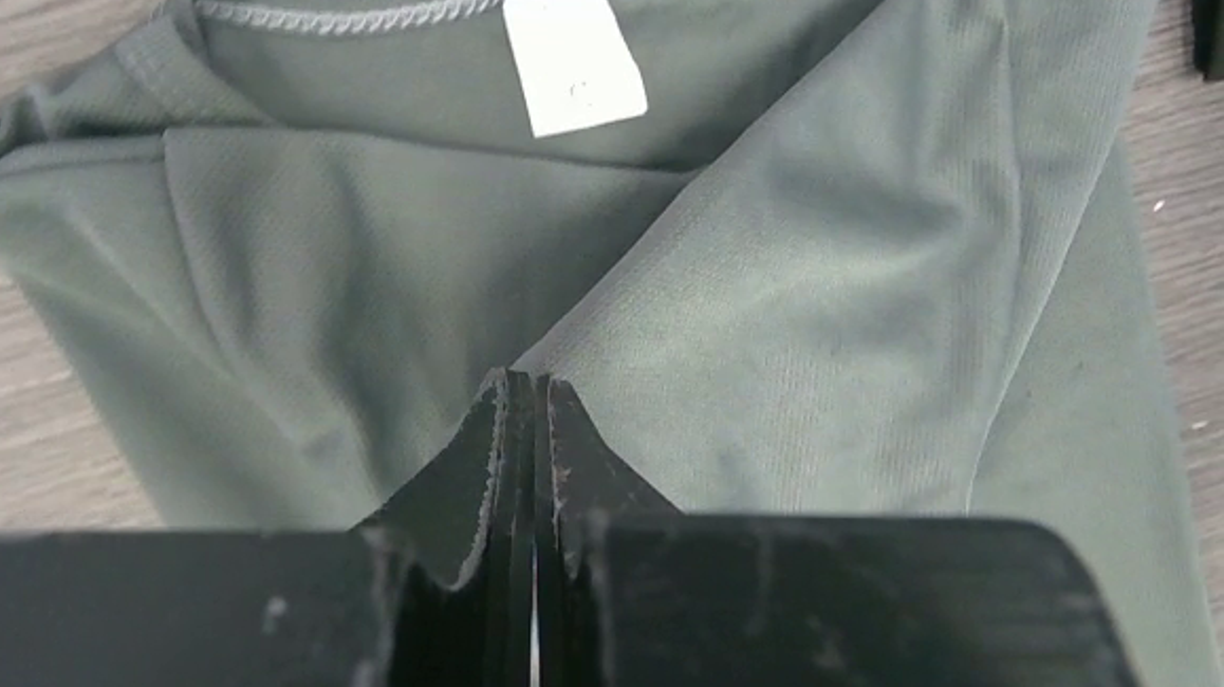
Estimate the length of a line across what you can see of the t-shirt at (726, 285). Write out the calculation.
Actual size ≈ 26.1 cm
Endpoints: (28, 296), (1144, 279)
Size in pixels = √((1144 − 28)² + (296 − 279)²) = 1116 px
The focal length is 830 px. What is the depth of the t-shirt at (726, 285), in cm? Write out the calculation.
Distance from the camera = focal length × actual size ÷ size in pixels = 830 × 26.1 ÷ 1116 = 19.4 cm
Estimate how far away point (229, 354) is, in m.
0.167
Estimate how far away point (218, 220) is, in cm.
16.0
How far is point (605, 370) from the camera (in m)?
0.180
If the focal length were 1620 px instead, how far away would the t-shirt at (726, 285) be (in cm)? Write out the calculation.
Distance from the camera = focal length × actual size ÷ size in pixels = 1620 × 26.1 ÷ 1116 = 37.9 cm
